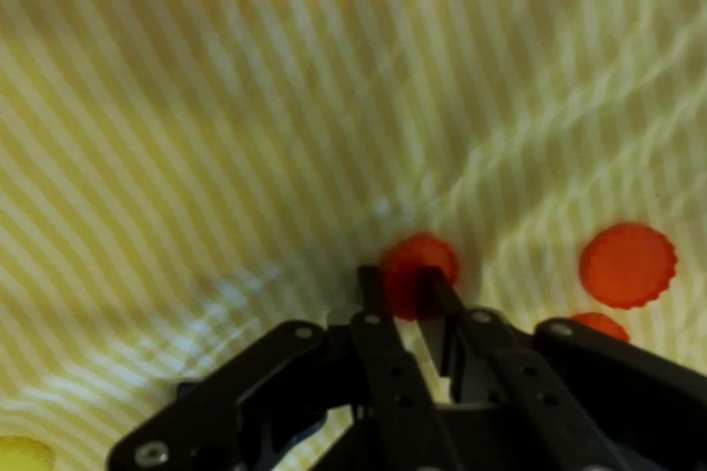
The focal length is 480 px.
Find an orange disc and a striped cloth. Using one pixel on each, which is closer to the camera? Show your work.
Orange disc: at (626, 263), depth ≈ 17.3 cm
Striped cloth: at (170, 154), depth ≈ 13.5 cm
Comparison: 13.5 < 17.3
Answer: striped cloth
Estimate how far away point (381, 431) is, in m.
0.080
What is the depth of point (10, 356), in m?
0.152
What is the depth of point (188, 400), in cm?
9.6
